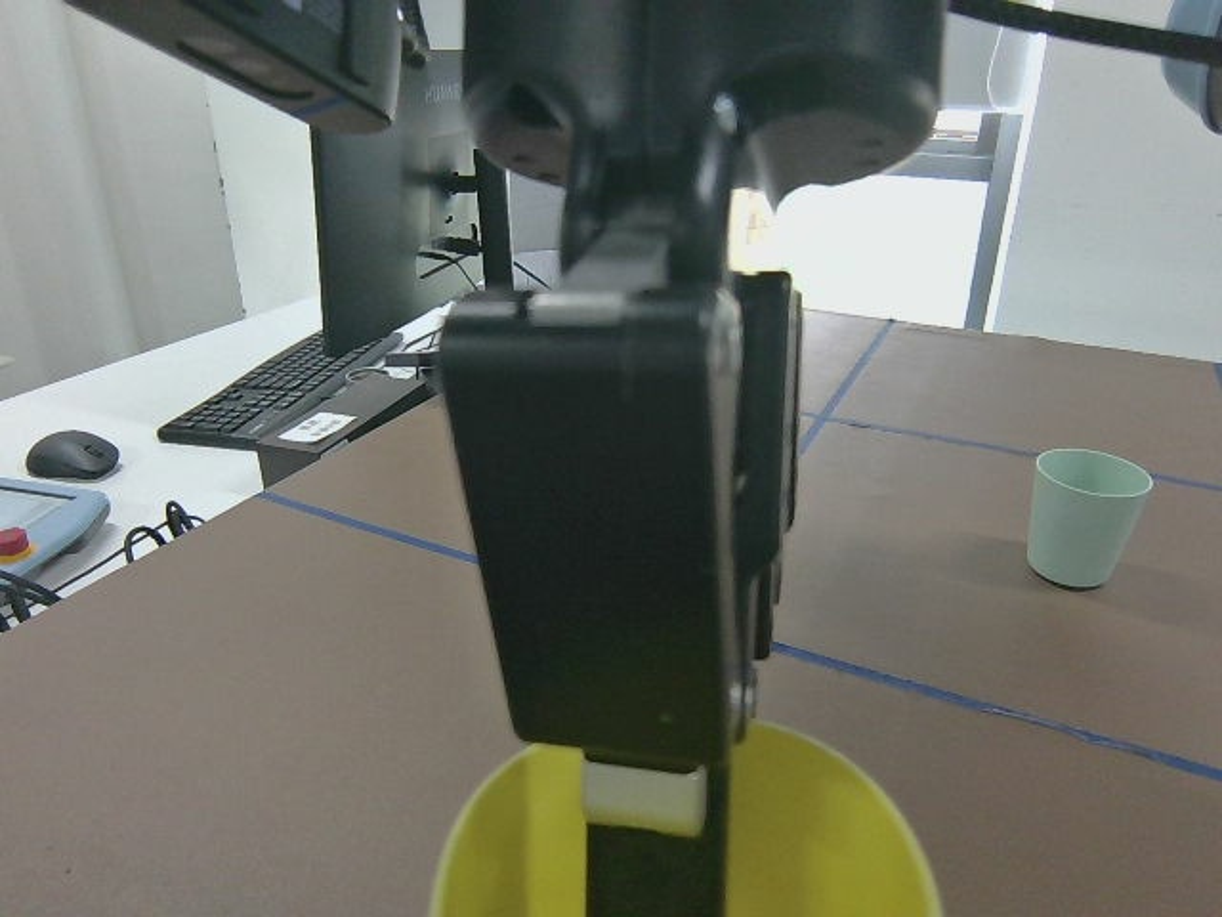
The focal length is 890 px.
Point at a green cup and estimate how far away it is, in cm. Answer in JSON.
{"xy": [1089, 495], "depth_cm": 62.1}
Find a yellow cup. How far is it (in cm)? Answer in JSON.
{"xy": [821, 841], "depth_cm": 15.8}
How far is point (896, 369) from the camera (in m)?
1.071
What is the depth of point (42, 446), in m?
1.001
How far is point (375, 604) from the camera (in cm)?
62.8
